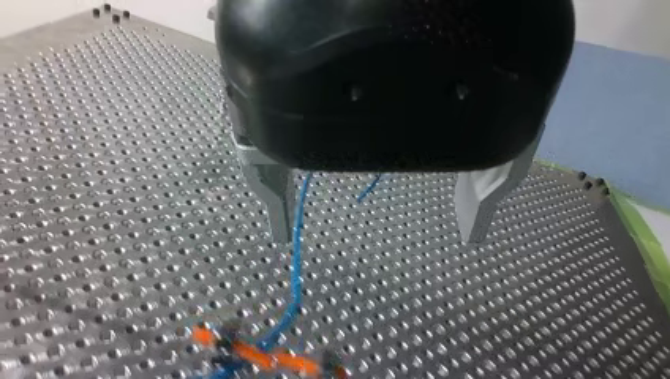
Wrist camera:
(1) Camera distance of the surface at (7, 326)? [m] Number only.
Solution: 0.284
(2) Determine whether the surface at (147, 218) is positioned farther from the camera than the surface at (196, 116). True or false?
Solution: false
(3) What depth does the camera see the surface at (18, 207) at? [m] Number only.
Solution: 0.361
(4) Does the surface at (236, 346) appear deeper in the image than the surface at (457, 280)? True or false?
Solution: false
(5) Tell me the distance from the viewpoint to the surface at (534, 330). [m] Number only.
Solution: 0.424
(6) Determine the distance from the surface at (196, 116) to the surface at (457, 280). [m] Number only.
Solution: 0.340
